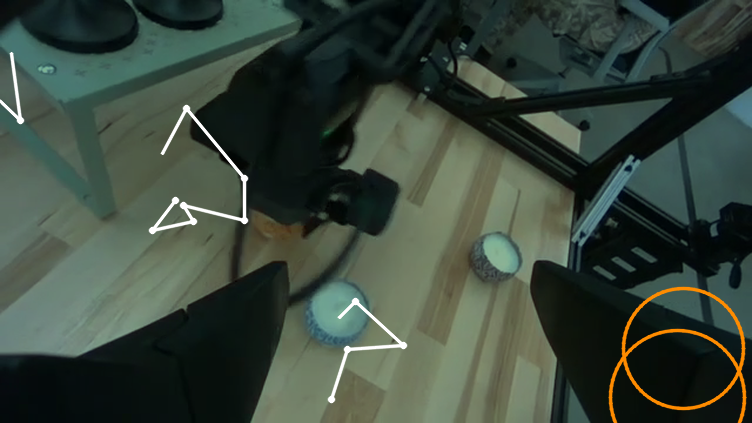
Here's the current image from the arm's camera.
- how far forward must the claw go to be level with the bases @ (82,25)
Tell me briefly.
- Roughly 20.0 cm.
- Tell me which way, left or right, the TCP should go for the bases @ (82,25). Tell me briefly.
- Left, no doubt.
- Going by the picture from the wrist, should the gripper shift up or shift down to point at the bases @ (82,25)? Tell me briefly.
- Up, in the camera frame.
